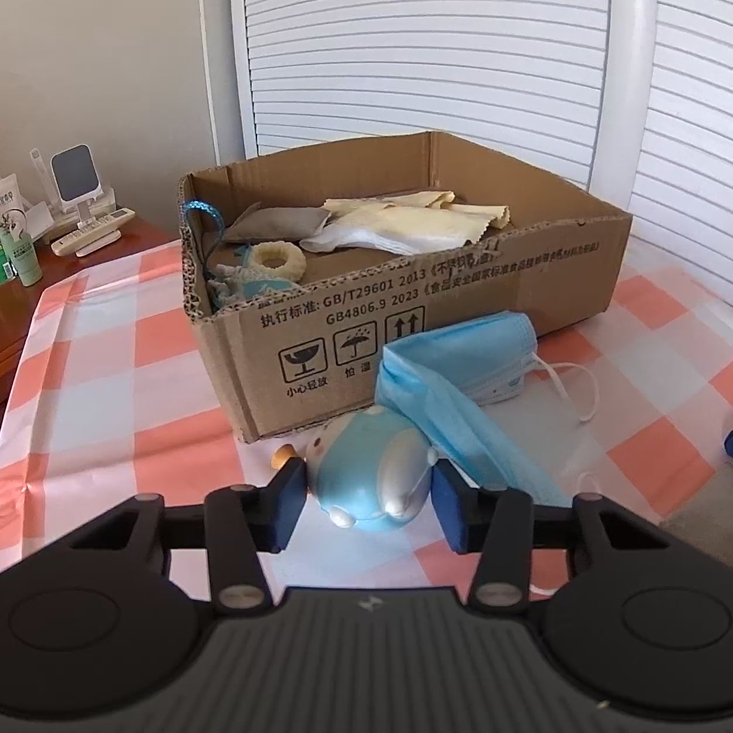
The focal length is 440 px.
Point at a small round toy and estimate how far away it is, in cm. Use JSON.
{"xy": [372, 478], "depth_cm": 13.0}
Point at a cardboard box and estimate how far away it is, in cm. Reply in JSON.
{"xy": [522, 275], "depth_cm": 21.0}
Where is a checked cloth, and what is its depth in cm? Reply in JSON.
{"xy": [99, 381], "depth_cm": 24.1}
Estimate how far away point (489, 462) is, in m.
0.138
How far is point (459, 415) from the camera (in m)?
0.150
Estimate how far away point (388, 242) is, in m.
0.284
